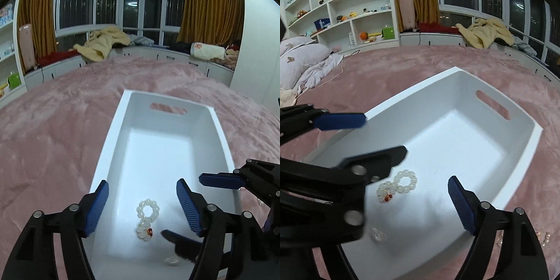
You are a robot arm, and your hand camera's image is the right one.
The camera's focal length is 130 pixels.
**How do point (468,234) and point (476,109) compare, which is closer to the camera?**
The closer one is point (468,234).

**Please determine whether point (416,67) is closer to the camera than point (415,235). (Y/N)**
N

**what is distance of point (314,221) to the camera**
Roughly 0.031m from the viewpoint.

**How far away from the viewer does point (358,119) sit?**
About 0.131m.

